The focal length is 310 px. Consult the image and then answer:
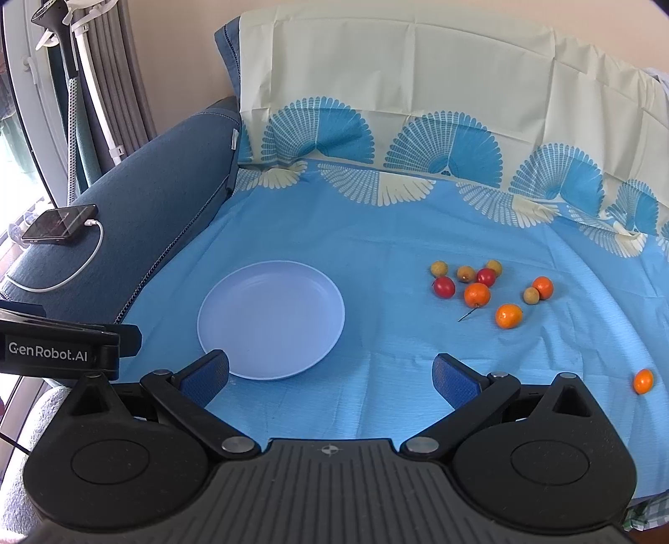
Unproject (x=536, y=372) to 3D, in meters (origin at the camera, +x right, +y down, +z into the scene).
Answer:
(0.270, 0.120, 0.335)

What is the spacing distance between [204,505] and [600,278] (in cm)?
66.7

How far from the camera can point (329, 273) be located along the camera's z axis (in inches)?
18.92

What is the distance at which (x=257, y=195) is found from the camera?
631 millimetres

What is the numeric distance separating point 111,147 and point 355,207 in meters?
0.721

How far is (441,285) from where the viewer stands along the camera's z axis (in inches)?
17.00

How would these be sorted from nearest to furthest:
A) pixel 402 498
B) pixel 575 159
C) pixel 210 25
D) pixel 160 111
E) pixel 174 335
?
pixel 402 498
pixel 174 335
pixel 575 159
pixel 210 25
pixel 160 111

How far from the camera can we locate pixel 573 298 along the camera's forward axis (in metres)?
0.413

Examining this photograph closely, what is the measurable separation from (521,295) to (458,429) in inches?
18.03

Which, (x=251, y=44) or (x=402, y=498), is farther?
(x=251, y=44)

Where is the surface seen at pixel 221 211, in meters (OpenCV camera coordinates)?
(-0.231, -0.145, 0.620)

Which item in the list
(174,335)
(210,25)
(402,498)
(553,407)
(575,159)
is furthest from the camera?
(210,25)

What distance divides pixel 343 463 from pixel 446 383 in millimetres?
75

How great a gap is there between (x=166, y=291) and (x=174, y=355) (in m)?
0.116

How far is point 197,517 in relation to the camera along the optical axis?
35 mm

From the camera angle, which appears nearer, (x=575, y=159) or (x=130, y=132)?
(x=575, y=159)

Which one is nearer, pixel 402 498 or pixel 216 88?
pixel 402 498

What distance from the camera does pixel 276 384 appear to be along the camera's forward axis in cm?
35.2

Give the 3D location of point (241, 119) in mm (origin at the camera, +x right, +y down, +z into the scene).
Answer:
(-211, -381, 647)

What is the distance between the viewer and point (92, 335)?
0.108 metres

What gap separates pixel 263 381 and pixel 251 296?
5.32 inches

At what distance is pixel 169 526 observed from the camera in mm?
32

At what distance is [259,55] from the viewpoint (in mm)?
557
